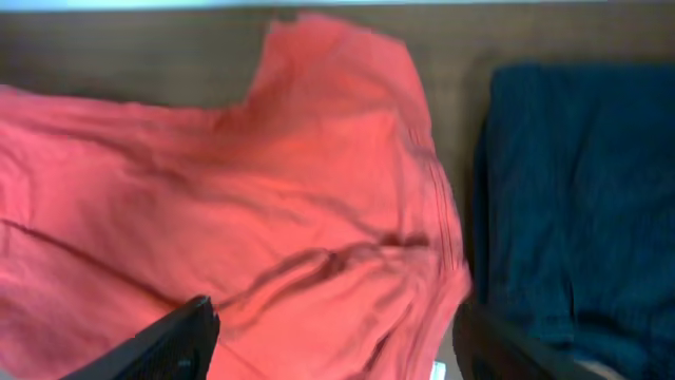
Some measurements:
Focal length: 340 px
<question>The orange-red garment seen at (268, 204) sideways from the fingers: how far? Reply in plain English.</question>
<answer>Centering the tool tip on the orange-red garment seen at (268, 204) calls for a sideways translation of 72 millimetres left.</answer>
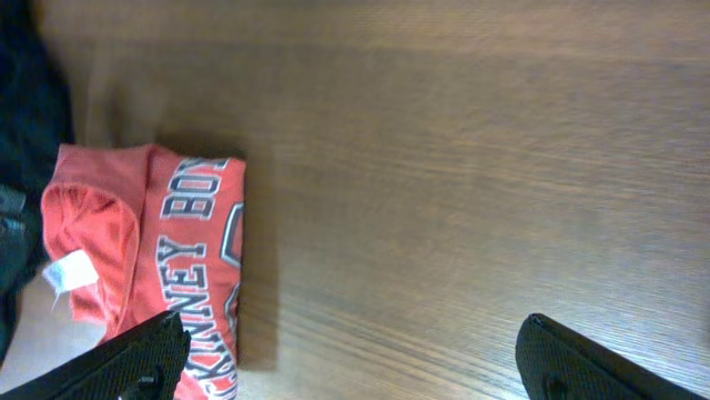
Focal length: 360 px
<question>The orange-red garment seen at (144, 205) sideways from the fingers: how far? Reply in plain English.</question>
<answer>Centering the tool tip on the orange-red garment seen at (144, 205) calls for a sideways translation of 194 millimetres left.</answer>
